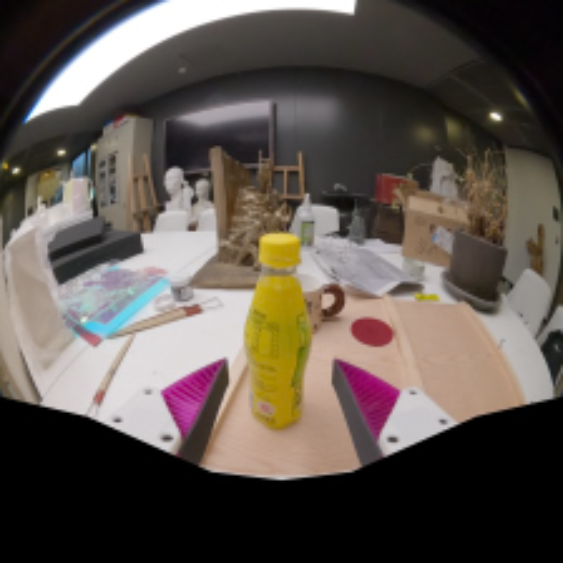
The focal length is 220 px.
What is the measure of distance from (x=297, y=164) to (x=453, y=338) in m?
2.385

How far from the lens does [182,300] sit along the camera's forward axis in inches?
19.94

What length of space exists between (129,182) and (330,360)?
289.5cm

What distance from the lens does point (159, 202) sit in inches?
102.29

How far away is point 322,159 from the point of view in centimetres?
218.8

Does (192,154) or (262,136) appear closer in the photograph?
(262,136)

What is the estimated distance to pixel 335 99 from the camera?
1830 mm

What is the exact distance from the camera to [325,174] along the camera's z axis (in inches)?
88.71

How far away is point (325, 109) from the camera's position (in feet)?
6.278

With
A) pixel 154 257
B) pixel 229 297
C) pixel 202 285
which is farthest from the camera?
pixel 154 257

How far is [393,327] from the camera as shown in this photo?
40.8cm

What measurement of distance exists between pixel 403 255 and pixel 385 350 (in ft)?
2.176

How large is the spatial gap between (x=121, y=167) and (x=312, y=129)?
2.507m

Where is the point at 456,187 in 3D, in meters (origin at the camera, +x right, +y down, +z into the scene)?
(1.901, -1.019, 1.631)

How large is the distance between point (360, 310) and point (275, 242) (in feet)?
1.276

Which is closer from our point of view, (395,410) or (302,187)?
(395,410)

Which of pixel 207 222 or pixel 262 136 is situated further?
pixel 262 136

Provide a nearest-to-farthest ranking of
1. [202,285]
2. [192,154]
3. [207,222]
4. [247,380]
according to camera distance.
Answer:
[247,380]
[202,285]
[207,222]
[192,154]

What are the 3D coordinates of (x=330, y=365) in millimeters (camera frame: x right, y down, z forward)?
(79, 138, 332)

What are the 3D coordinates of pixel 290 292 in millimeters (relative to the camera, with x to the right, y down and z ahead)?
(6, 9, 165)

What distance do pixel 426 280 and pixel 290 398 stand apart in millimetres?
669

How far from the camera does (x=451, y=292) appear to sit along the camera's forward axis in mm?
545

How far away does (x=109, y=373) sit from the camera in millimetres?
260
